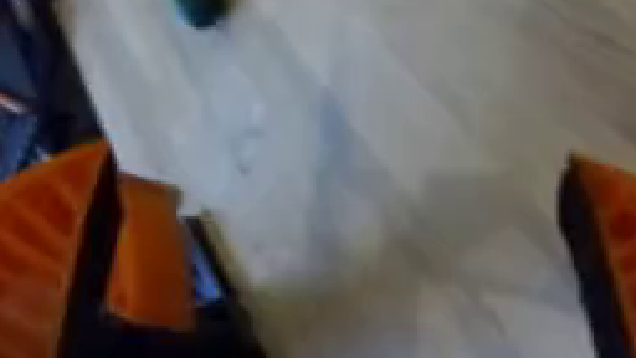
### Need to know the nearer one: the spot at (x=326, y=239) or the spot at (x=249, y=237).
the spot at (x=326, y=239)

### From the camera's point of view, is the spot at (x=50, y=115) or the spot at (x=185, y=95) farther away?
the spot at (x=50, y=115)

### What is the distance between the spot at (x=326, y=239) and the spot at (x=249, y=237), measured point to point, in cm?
approximately 8.8 cm

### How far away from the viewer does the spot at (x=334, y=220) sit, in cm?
approximately 46.5 cm

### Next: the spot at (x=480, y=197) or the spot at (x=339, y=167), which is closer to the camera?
the spot at (x=480, y=197)

